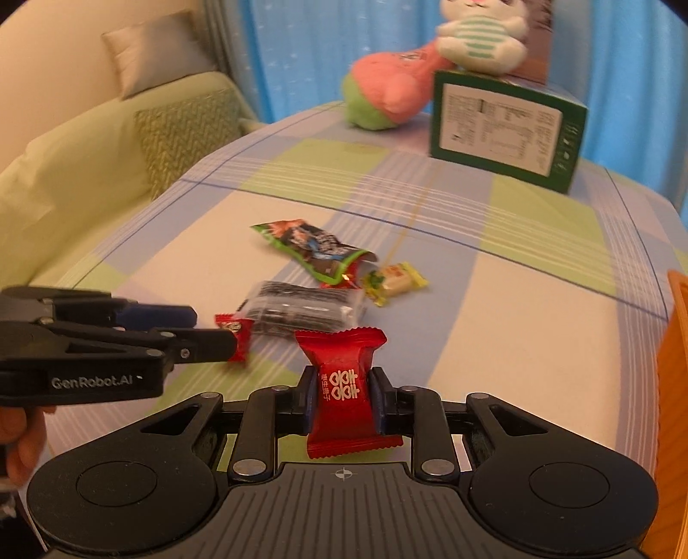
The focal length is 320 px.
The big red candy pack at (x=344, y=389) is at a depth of 5 in.
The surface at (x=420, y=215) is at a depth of 12 in.
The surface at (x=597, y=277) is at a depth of 9 in.
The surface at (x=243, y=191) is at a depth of 14 in.
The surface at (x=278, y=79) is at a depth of 41 in.
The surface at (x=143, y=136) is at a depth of 35 in.
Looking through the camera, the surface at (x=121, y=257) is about 12 in away.
